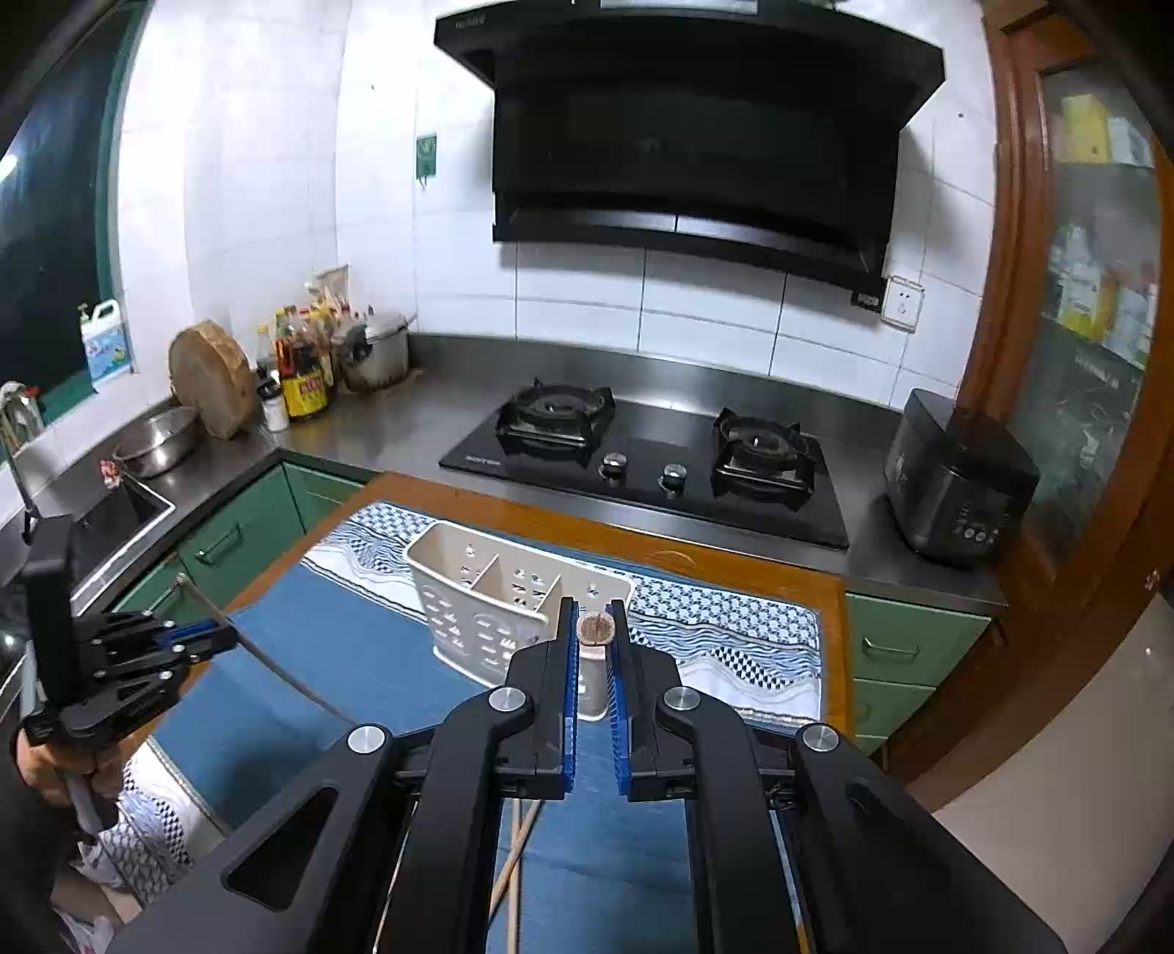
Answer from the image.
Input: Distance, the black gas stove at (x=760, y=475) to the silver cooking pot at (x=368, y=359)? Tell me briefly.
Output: Close to 981 mm.
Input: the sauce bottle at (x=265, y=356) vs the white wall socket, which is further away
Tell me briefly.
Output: The sauce bottle, I'd say.
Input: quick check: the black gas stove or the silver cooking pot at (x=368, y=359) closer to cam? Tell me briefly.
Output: The black gas stove, by the look of it.
